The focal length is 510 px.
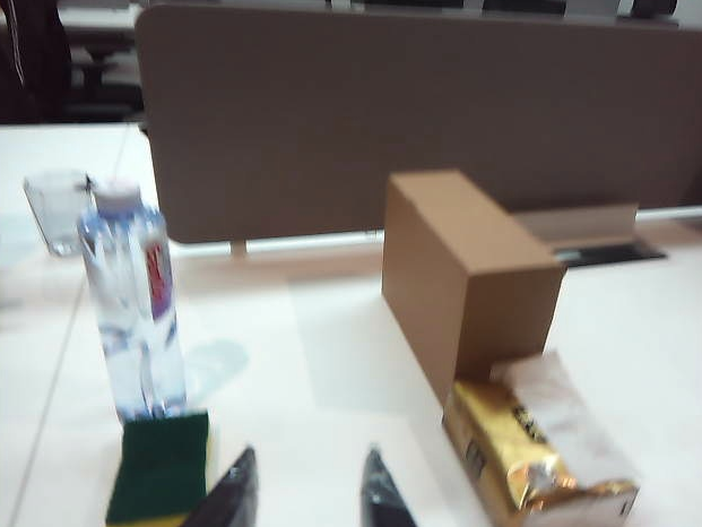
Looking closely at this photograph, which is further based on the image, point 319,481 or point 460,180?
point 460,180

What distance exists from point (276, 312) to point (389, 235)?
0.174 meters

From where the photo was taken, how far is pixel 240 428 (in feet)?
1.602

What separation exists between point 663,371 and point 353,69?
0.527m

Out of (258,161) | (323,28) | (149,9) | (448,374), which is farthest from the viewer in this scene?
(258,161)

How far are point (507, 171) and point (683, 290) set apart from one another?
0.314 metres

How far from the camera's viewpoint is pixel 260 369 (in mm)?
561

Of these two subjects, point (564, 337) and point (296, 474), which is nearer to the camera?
point (296, 474)

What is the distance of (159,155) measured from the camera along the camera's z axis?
26.26 inches

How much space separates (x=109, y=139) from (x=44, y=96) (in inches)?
59.05

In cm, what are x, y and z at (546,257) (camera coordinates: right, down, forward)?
(17.2, -0.5, 44.9)

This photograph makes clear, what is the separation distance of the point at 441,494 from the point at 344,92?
1.637 feet

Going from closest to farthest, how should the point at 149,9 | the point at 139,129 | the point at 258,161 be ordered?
the point at 149,9, the point at 258,161, the point at 139,129

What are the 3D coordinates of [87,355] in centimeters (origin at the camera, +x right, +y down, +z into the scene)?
(-28.5, 10.0, 56.4)

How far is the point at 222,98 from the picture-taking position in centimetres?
64.9

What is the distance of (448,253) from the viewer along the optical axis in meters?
0.462

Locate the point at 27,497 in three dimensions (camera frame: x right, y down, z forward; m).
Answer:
(-0.259, 0.187, 0.415)

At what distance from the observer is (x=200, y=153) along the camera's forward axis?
2.226 ft

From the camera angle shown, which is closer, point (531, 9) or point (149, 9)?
point (149, 9)

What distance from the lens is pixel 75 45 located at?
3.042 m

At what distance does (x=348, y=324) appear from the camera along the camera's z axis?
2.101ft

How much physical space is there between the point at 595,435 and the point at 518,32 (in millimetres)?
540

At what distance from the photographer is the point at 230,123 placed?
0.667 metres
